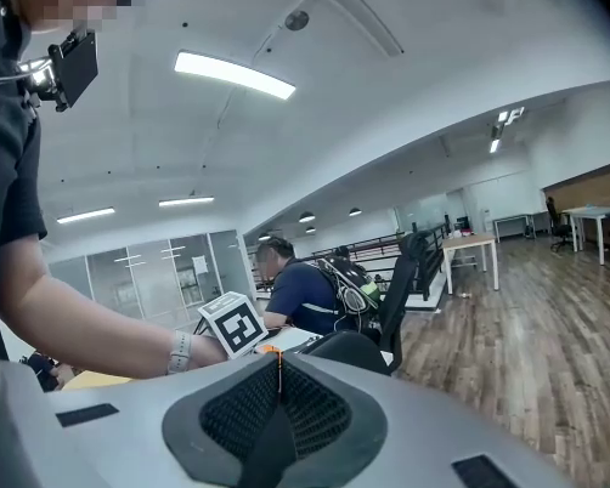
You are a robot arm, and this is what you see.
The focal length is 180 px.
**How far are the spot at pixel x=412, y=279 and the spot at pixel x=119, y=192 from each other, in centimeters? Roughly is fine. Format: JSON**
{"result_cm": 538}

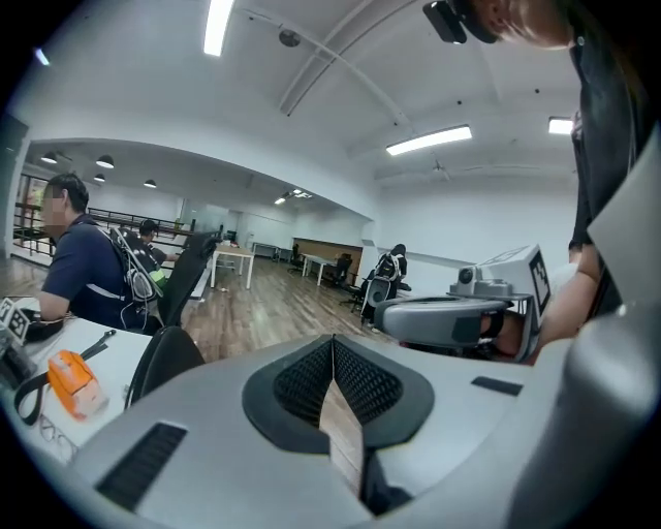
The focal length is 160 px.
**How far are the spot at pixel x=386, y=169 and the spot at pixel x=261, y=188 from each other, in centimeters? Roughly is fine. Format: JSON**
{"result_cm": 449}

